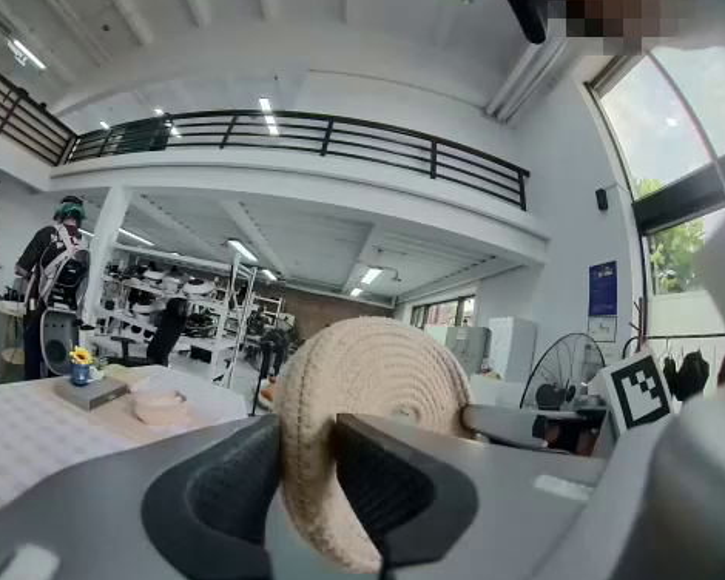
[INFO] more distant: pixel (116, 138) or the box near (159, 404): Pixel (116, 138)
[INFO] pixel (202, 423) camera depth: 0.7 meters
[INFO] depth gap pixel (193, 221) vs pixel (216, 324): 1.3 meters
